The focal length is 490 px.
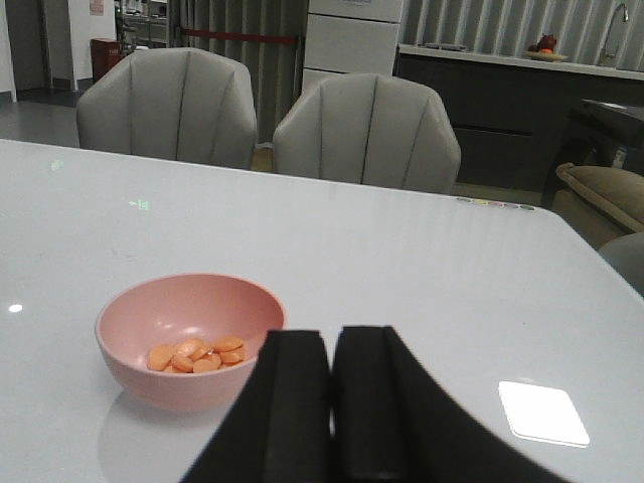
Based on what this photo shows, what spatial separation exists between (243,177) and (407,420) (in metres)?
0.829

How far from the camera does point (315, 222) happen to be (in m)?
0.724

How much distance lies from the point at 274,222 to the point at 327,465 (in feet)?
2.086

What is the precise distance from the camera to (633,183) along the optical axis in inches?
54.46

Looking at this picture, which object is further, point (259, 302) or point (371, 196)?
point (371, 196)

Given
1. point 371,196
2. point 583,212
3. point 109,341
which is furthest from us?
point 583,212

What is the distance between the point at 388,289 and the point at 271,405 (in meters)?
0.482

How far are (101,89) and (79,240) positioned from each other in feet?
2.797

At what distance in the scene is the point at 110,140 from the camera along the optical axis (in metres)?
1.336

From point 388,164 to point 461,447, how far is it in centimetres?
126.2

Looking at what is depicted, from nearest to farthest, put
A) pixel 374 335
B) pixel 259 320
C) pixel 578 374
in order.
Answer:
pixel 374 335 → pixel 259 320 → pixel 578 374

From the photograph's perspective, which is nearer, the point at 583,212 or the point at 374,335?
the point at 374,335

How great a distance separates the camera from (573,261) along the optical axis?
0.694 m

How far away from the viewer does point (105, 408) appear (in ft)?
1.155

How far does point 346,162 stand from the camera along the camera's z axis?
1332 millimetres

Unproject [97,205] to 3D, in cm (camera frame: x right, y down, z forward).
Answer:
(-30.9, -3.4, 69.5)

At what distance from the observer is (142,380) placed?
31.3 centimetres

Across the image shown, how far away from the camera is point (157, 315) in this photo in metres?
0.409

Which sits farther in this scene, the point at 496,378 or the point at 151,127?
the point at 151,127

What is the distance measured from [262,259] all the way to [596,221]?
3.790ft

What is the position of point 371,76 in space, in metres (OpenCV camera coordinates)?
(0.142, -0.412, 1.338)

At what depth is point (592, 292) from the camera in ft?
2.003

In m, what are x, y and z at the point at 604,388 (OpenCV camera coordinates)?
(0.249, 0.139, 0.437)
